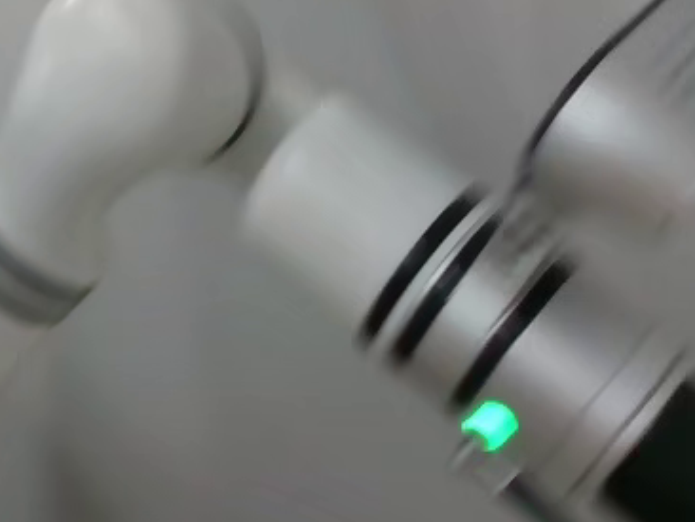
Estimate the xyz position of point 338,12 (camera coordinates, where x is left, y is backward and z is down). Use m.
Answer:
(0.008, -1.013, -0.215)

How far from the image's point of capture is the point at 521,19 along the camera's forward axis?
95.8cm

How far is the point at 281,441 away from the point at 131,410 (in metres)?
0.180

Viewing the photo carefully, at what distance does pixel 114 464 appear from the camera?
4.409ft

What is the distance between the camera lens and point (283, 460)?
4.427ft

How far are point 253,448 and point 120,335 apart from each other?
211mm

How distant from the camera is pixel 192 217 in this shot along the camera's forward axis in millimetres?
1201

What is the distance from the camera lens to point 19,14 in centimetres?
102.7

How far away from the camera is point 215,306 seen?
125.5cm

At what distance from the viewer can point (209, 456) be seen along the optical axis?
135.1 centimetres

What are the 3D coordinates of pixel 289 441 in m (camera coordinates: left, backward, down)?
(0.068, -1.338, 0.212)

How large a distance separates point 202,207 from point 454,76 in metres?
0.324

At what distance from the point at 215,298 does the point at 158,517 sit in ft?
1.021

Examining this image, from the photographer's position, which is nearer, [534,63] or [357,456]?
[534,63]

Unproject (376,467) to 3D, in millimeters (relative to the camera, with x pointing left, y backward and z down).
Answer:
(-35, -1360, 246)

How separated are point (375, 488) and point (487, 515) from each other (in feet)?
0.450

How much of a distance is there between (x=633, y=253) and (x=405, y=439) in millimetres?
412

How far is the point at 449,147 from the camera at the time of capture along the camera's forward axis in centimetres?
103.7

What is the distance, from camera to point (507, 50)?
97.7cm
